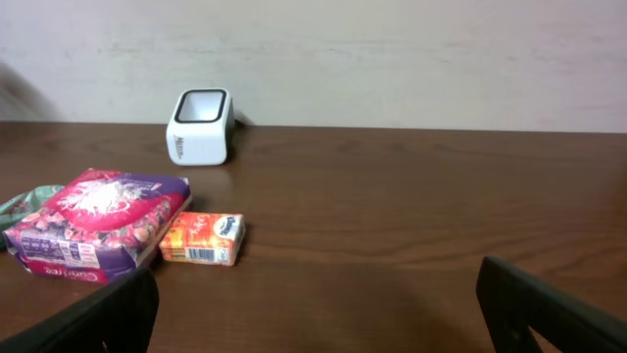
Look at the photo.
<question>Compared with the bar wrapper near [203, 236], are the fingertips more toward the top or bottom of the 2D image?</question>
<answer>The fingertips are closer to the bottom edge than the bar wrapper near [203, 236].</answer>
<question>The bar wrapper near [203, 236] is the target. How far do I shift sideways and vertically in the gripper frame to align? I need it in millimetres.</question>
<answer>It's 105 mm left and 110 mm down.</answer>
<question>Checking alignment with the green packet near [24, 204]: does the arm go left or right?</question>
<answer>The green packet near [24, 204]? left.</answer>
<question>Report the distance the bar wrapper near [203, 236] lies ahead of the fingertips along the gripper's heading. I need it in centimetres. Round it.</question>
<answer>Approx. 18 cm.</answer>
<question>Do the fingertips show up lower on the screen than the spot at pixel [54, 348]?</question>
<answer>No.</answer>
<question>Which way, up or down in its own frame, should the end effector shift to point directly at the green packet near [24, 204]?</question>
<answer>Move down.</answer>
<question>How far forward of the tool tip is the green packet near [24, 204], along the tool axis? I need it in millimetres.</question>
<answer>Still 230 mm.</answer>
